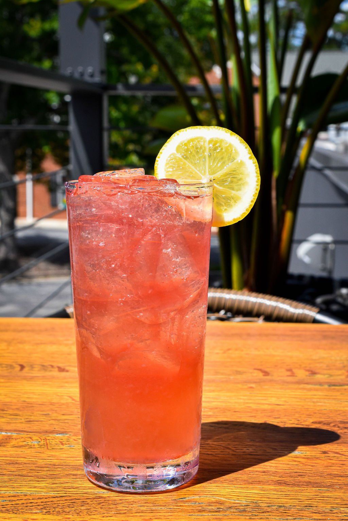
Need to know the nearer one: the spot at (320, 403) or the tall drinking glass at (139, 326).
A) the spot at (320, 403) B) the tall drinking glass at (139, 326)
B
Along the viewing direction, how far away is the ice cube at (121, 173)?
A) 17.7 in B) 27.7 in
A
Along the viewing direction, how far away is the lemon slice at (213, 167)?
A) 35.7 in B) 18.7 in
B
Depth estimate for the glass rim at (115, 185), please.
A) 31.2 in B) 16.5 in
B
Looking at this photo, what's the depth of the spot at (78, 219)?
A) 10.7 in B) 17.1 in
B
